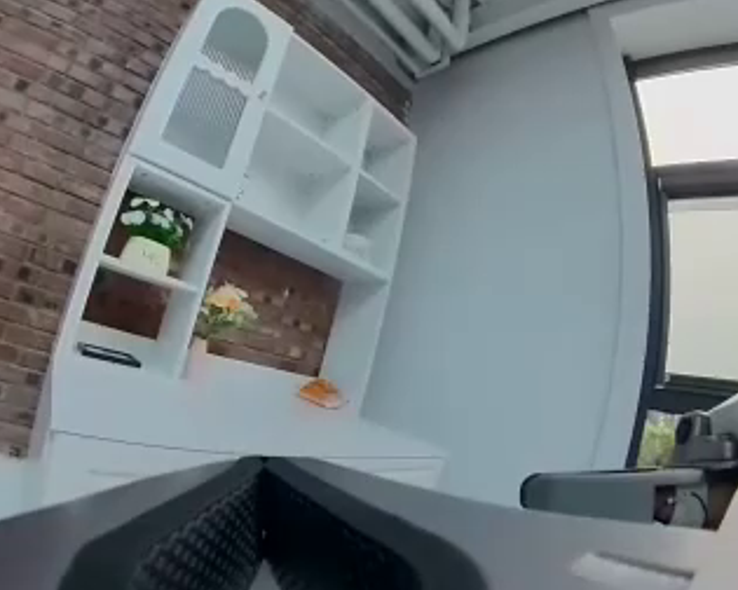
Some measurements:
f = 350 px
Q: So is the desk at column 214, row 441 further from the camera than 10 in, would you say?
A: yep
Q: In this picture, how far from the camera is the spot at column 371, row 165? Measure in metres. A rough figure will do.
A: ~1.59 m
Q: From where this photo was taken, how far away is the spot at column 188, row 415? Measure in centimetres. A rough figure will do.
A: ~57 cm
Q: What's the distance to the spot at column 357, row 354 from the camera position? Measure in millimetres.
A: ~1355 mm
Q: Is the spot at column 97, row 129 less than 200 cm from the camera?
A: yep
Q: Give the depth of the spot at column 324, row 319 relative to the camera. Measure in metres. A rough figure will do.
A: ~1.56 m
